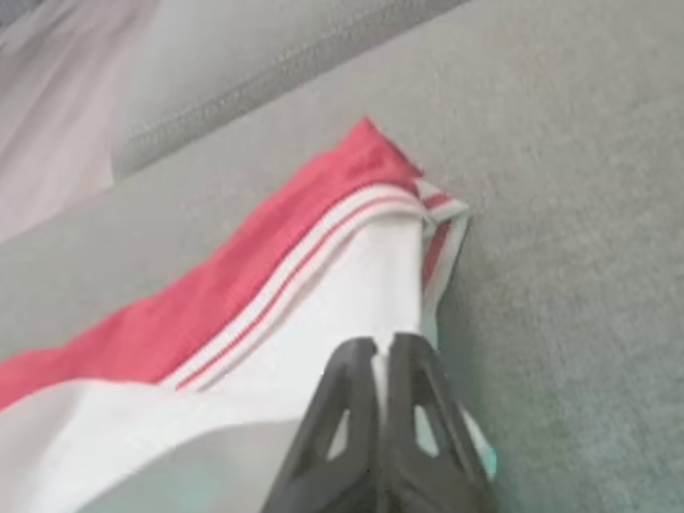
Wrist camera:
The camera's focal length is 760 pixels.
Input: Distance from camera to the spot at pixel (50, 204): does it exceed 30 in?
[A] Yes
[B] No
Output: [A]
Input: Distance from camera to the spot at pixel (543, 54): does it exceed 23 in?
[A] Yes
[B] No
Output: [B]
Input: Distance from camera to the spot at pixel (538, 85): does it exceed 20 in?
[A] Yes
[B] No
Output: [B]
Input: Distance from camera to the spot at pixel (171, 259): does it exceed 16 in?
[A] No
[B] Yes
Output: [A]
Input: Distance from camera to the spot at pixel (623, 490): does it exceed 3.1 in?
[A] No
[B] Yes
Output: [B]
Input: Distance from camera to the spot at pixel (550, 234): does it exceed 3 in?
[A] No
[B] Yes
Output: [B]
